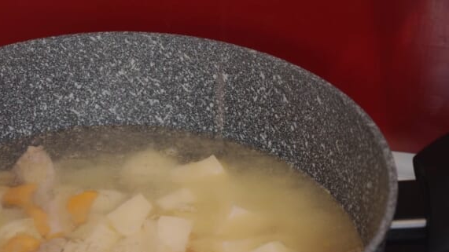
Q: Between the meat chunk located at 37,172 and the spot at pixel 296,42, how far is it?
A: approximately 16.6 cm
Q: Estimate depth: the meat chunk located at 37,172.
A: approximately 72.4 cm
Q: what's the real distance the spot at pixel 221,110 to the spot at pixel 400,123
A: approximately 11.7 cm
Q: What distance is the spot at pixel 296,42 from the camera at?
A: approximately 77.1 cm
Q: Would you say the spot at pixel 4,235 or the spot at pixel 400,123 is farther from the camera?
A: the spot at pixel 400,123
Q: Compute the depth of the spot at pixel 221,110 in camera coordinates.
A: approximately 73.6 cm
